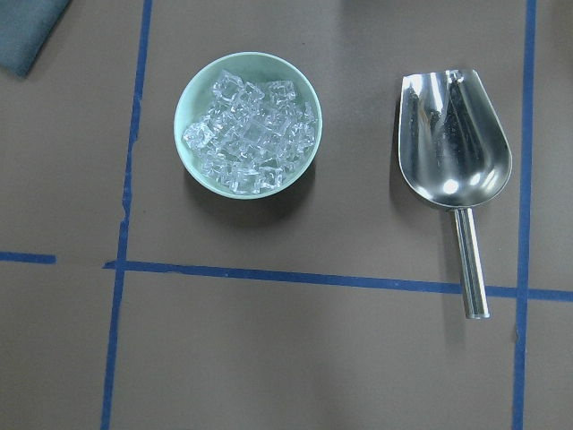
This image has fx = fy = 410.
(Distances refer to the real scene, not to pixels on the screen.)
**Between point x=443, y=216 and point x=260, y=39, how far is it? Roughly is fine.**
26 centimetres

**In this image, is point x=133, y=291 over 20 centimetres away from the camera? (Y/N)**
Y

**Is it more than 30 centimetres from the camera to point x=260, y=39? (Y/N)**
Y

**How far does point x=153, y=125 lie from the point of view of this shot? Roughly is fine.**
44 centimetres

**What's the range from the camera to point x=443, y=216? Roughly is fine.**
41 centimetres

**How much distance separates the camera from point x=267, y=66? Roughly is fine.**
39 centimetres

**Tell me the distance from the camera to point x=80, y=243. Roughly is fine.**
44 centimetres

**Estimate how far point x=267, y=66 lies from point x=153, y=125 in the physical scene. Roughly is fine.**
14 centimetres

